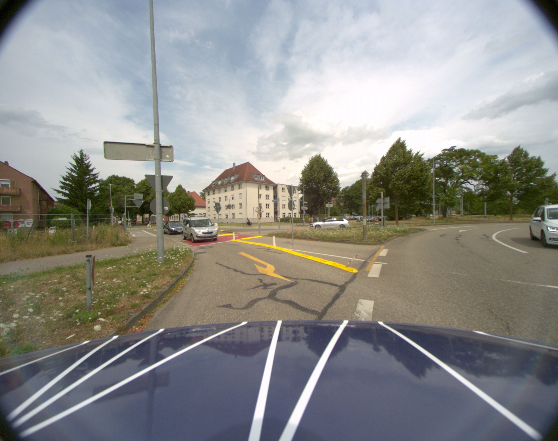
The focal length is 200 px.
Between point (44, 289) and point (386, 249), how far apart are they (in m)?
12.4

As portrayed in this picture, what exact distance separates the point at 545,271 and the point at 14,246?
1958 centimetres

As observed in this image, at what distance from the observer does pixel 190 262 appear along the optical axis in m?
7.38

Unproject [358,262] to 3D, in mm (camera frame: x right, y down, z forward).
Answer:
(2948, 1482, 7389)

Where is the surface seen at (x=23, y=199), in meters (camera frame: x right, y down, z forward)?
(-44.23, -3.99, 33.77)

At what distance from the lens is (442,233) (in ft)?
56.3

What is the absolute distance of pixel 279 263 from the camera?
7.58 metres

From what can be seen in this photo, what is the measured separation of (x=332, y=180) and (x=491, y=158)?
2623 cm

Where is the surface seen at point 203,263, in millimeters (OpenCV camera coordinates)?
(-3067, 1636, 7865)

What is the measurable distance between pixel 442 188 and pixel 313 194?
2665 centimetres

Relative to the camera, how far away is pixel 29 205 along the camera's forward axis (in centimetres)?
3426

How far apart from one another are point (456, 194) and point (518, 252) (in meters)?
28.5

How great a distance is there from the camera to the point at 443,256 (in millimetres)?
7868

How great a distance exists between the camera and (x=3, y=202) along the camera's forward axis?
1273 inches

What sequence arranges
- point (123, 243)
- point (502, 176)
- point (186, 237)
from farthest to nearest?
point (502, 176) → point (186, 237) → point (123, 243)

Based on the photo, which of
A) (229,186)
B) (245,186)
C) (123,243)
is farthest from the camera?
(229,186)

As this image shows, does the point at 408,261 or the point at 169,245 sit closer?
the point at 408,261

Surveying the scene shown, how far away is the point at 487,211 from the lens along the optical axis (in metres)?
65.9

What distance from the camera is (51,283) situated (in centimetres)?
532

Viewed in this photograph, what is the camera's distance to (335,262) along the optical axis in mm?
7367

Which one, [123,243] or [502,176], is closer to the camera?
[123,243]

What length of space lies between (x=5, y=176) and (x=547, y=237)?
6147cm

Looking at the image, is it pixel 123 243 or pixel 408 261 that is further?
pixel 123 243
